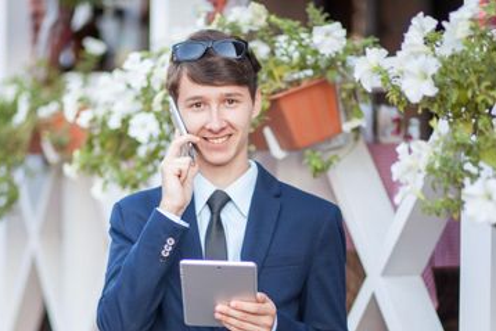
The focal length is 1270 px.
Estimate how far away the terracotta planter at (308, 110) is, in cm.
333.2
